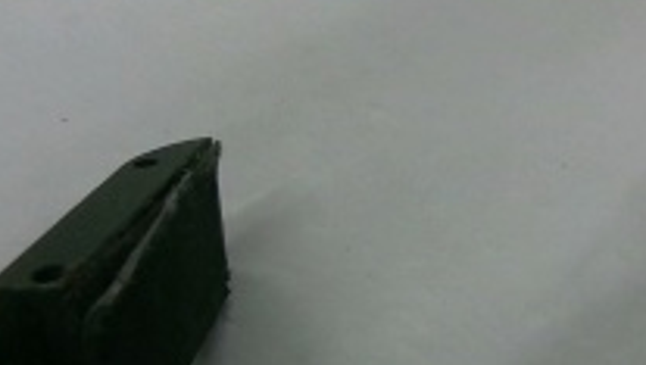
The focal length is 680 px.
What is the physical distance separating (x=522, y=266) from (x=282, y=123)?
0.05 meters

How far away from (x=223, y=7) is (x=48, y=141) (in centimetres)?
3.8

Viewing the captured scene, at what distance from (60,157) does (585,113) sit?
0.09 m

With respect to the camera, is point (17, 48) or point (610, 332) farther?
point (17, 48)

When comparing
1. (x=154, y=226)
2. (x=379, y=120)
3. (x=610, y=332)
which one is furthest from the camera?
(x=379, y=120)

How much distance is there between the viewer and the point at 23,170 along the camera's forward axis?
12.1 centimetres

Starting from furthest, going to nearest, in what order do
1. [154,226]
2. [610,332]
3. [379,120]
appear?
[379,120] → [610,332] → [154,226]

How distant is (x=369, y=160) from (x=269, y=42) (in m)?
0.03

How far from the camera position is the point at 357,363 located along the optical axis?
0.10 m

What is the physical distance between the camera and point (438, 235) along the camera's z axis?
10.5 cm

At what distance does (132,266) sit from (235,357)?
0.04m

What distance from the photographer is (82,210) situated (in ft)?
0.24

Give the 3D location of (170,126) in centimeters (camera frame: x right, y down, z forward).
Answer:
(-2.5, -1.0, 12.0)

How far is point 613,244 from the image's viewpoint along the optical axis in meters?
0.10

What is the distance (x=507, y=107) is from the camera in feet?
0.37

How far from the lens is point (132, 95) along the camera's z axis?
12.4 centimetres

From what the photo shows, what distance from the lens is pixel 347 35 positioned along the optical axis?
123 mm

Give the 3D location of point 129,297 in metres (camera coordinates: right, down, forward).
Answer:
(-0.018, 0.011, 0.069)

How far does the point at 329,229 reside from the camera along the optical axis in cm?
10.8

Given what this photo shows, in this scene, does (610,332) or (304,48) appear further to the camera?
(304,48)

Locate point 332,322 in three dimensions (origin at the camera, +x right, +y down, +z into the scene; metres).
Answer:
(0.002, 0.020, 0.102)

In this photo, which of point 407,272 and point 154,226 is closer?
point 154,226
